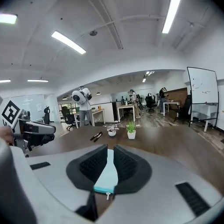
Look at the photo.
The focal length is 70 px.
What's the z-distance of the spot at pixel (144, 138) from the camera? Approx. 16.1in.
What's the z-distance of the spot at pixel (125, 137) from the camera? Approx. 18.6in.
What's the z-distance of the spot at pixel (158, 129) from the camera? Approx. 19.3in.
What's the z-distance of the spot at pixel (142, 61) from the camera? Approx. 84.7in.
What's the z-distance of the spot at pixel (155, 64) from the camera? Approx. 79.1in.
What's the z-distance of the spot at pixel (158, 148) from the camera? Approx. 11.6in.
